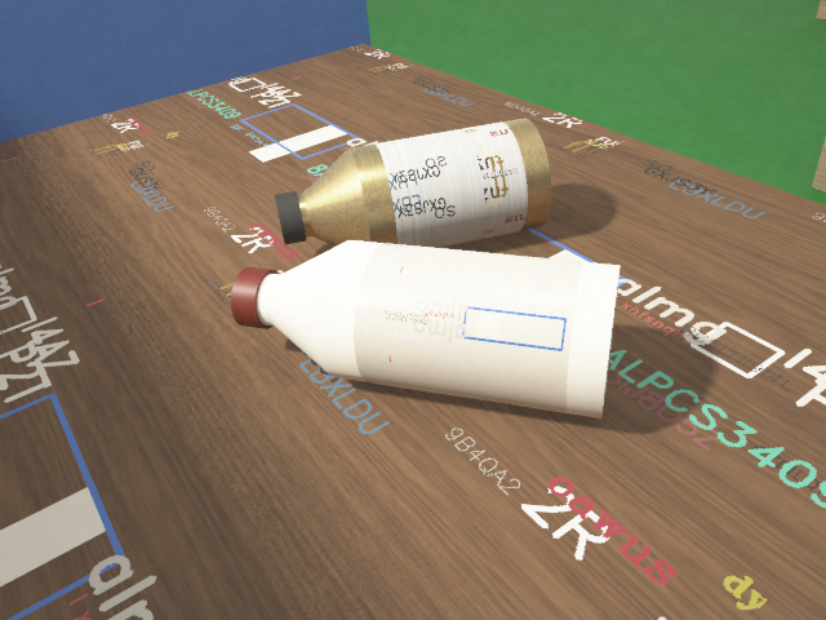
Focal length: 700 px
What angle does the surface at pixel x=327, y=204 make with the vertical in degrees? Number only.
31
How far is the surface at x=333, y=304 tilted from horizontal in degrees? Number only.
49
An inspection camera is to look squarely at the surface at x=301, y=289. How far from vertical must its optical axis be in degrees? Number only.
47
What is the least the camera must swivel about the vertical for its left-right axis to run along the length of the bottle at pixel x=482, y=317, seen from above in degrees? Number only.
17
